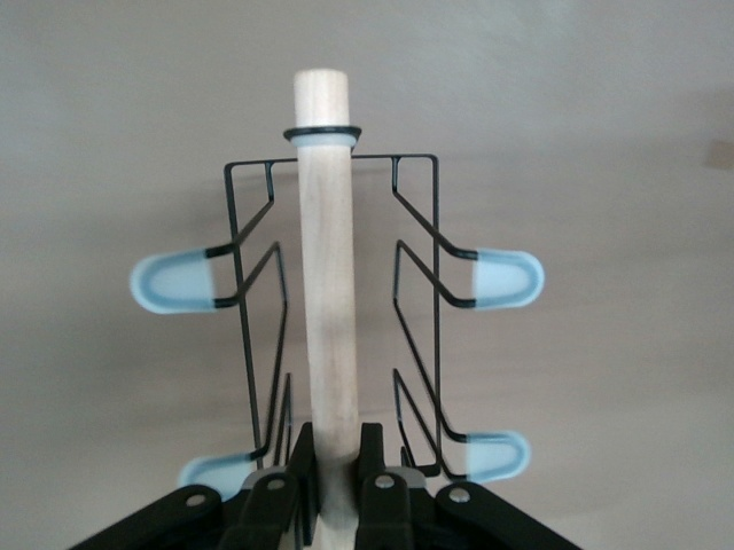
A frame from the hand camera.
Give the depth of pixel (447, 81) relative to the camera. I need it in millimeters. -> Seen from the camera, pixel (447, 81) lies at a depth of 359 mm.
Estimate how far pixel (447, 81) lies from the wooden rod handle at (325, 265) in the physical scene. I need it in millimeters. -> distance from the wooden rod handle at (325, 265) to pixel (447, 81) is roughly 297 mm
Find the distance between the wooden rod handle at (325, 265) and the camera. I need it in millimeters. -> The camera is separated from the wooden rod handle at (325, 265) by 118 mm.
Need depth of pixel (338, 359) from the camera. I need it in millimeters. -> The range from the camera to pixel (338, 359) is 124 mm.
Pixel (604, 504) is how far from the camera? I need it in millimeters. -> In camera coordinates, pixel (604, 504) has a depth of 524 mm.
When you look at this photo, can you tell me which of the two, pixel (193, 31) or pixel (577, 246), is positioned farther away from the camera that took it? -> Of pixel (193, 31) and pixel (577, 246), the more distant from the viewpoint is pixel (577, 246).
